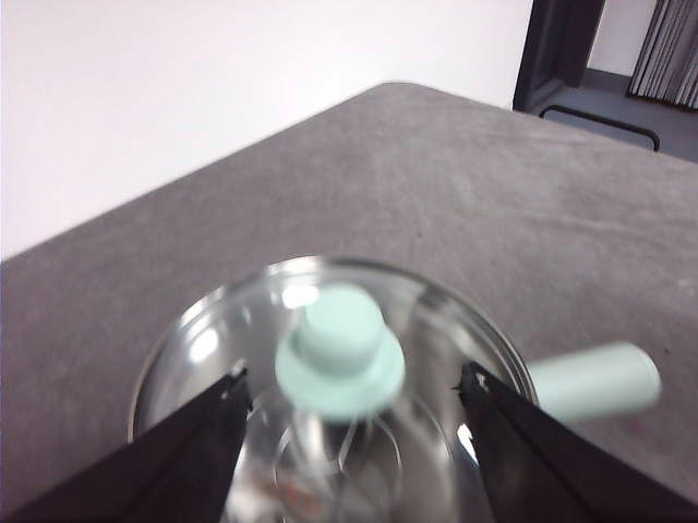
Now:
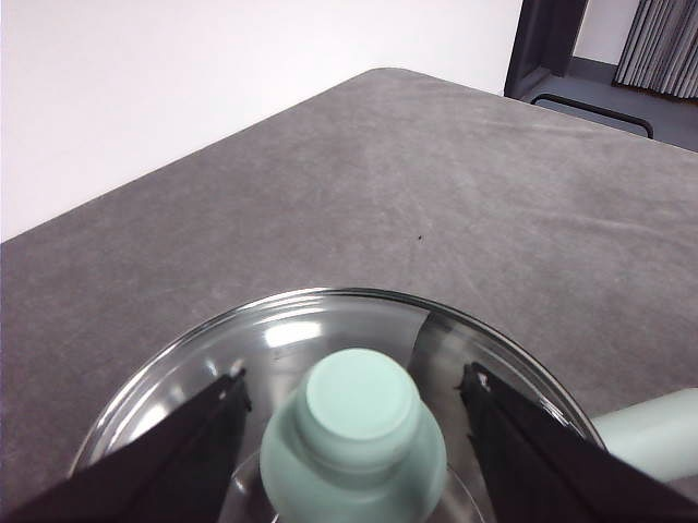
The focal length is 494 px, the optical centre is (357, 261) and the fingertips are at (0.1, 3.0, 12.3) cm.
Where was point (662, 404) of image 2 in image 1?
[593, 354]
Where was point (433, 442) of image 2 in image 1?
[393, 355]
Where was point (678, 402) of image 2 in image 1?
[609, 353]
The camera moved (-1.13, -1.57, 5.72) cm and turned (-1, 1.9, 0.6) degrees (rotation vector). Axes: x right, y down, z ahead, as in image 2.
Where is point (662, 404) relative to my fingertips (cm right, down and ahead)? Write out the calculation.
Same point in image 1: (593, 354)
Lens distortion: small
Without the rotation = (593, 354) rotated by (1, -1.9, -0.6) degrees = (573, 341)
Shift in x = 573 - 662 = -89 px
Pixels from centre = 573 - 357 = 216 px
Depth = (focal length * move right - pixels from centre * move ahead) / shift = (494 * (-1.13) - 216 * 5.72) / (-89) = (-558.22 - 1235.52) / (-89) = -1793.74 / (-89) = 20.2 cm
Right of the camera = (x - centre x) * depth / focal length = (662 - 357) * 20.2 / 494 = 12.5 cm
Down from the camera = (y - centre y) * depth / focal length = (404 - 261) * 20.2 / 494 = 5.8 cm
Offset = (right, down, depth) - fingertips = (12.5, 5.8, 20.2) - (0.1, 3.0, 12.3) = (12.4, 2.8, 7.9) cm
Would closing now pinch that exact spot? no
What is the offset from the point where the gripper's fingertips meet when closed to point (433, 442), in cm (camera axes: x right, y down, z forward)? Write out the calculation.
Same point in image 1: (393, 355)
Lens distortion: small
Without the rotation = (393, 355) rotated by (1, -1.9, -0.6) degrees = (377, 346)
Shift in y = 346 - 442 = -96 px
Pixels from centre = 346 - 261 = 85 px
Depth = (focal length * move down - pixels from centre * move ahead) / shift = (494 * (-1.57) - 85 * 5.72) / (-96) = (-775.58 - 486.2) / (-96) = -1261.78 / (-96) = 13.1 cm
Right of the camera = (x - centre x) * depth / focal length = (433 - 357) * 13.1 / 494 = 2.0 cm
Down from the camera = (y - centre y) * depth / focal length = (442 - 261) * 13.1 / 494 = 4.8 cm
Offset = (right, down, depth) - fingertips = (2.0, 4.8, 13.1) - (0.1, 3.0, 12.3) = (1.9, 1.8, 0.8) cm
Would closing now pinch that exact spot? no
